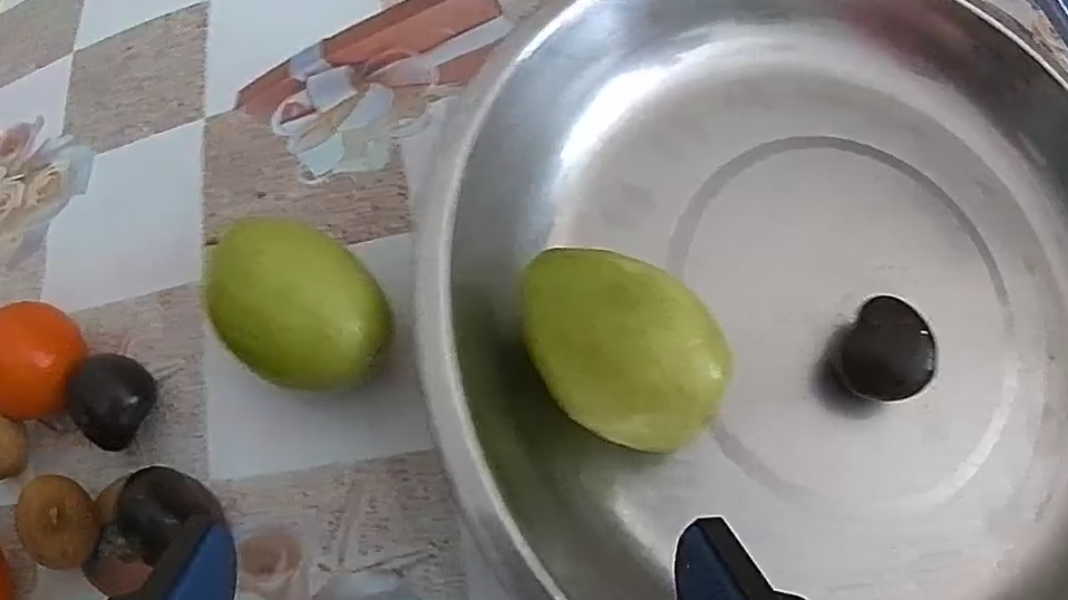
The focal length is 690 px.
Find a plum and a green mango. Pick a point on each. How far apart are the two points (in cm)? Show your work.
Plum: pixel (883, 350), depth ≈ 14.1 cm
Green mango: pixel (624, 347), depth ≈ 13.6 cm
Gap across the image ≈ 6.8 cm
Depth gap = 14.1 − 13.6 = 0.5 cm
Straight-line distance = √(gap across the image² + depth gap²) = √(6.8² + 0.5²) = 6.8 cm
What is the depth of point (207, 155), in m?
0.208
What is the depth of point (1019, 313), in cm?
15.3
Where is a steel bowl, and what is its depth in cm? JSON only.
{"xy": [1011, 116], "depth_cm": 15.9}
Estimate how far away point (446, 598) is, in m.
0.157
